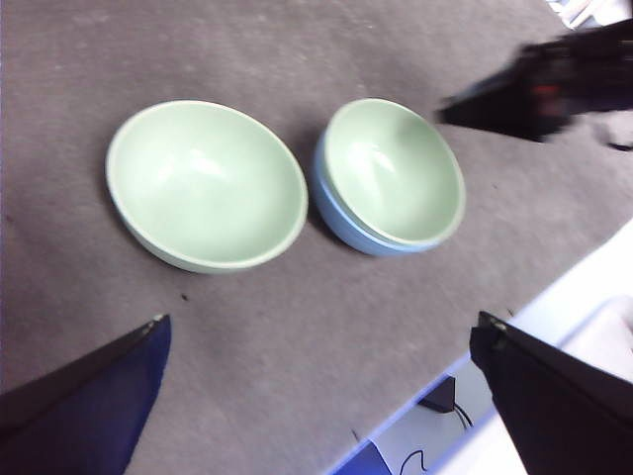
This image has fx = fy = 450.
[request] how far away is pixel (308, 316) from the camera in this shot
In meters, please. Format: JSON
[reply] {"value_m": 0.364}
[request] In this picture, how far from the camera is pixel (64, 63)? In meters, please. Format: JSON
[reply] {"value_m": 0.375}
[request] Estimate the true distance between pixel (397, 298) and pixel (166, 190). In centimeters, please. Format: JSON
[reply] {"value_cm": 22.0}
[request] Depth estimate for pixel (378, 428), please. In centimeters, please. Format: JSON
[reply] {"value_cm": 34.4}
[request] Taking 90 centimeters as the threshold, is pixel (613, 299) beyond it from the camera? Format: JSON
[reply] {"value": false}
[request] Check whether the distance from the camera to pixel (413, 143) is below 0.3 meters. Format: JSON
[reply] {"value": false}
